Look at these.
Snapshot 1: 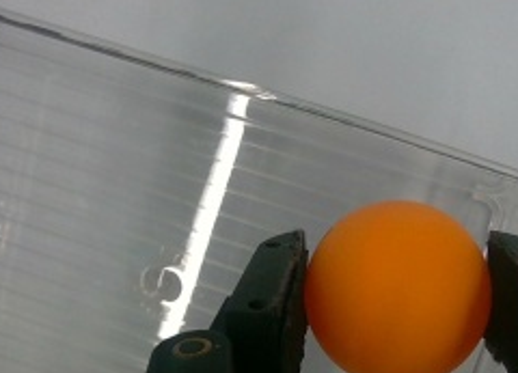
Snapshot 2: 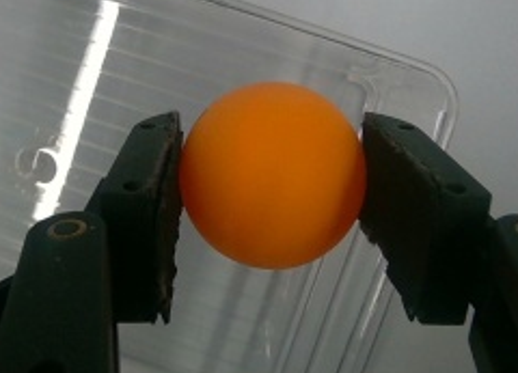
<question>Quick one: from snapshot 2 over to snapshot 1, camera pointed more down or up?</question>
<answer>Up</answer>
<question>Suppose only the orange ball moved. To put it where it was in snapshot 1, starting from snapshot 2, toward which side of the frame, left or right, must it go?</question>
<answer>Right</answer>
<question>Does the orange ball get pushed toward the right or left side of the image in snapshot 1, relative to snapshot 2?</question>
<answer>Right</answer>
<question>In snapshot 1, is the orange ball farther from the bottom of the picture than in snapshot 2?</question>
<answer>No</answer>
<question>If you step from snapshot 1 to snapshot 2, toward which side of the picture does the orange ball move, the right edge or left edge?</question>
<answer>Left edge</answer>
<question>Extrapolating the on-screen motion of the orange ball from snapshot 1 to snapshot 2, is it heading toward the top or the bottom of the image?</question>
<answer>The top</answer>
